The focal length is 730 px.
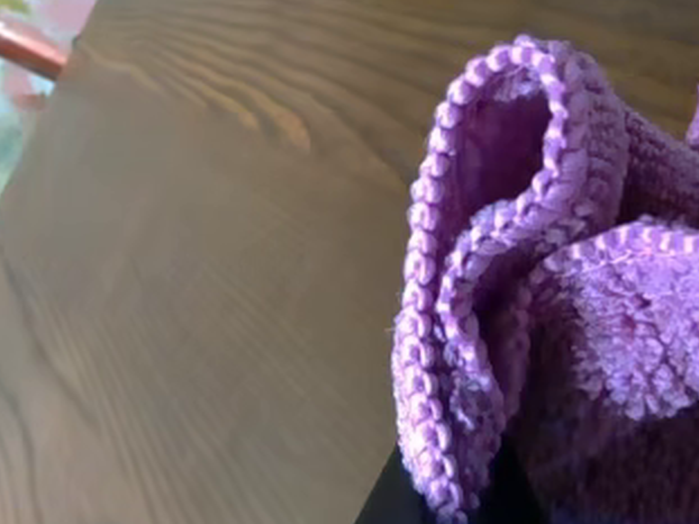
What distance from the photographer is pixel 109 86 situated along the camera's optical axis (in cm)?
61.7

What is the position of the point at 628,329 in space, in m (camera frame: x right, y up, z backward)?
(0.033, -0.008, -0.084)

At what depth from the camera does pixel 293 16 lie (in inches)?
15.67

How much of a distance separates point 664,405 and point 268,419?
229 mm

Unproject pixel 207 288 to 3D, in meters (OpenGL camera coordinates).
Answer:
(-0.068, -0.013, -0.371)

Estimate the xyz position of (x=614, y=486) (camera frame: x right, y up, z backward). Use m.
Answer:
(0.036, -0.031, -0.097)

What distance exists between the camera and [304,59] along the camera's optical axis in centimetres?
37.3

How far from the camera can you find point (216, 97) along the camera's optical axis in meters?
0.441

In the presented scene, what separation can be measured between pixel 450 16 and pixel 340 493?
18.7cm

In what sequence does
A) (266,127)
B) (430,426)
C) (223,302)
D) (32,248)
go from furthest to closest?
(32,248), (266,127), (223,302), (430,426)

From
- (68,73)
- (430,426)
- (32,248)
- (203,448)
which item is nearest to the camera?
(430,426)

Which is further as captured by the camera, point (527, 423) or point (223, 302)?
point (223, 302)

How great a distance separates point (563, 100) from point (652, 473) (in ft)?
0.175

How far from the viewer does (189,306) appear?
14.94 inches

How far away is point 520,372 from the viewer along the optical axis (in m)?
0.087

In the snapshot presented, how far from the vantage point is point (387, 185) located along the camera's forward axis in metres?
0.286

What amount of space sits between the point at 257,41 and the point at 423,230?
368 millimetres

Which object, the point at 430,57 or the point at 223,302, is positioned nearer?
the point at 430,57

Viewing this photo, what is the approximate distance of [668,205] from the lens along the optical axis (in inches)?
3.54

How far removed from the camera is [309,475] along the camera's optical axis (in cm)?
26.8

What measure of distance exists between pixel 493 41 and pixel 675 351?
20.6 centimetres

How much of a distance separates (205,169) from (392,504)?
36.4 cm

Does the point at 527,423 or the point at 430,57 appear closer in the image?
the point at 527,423
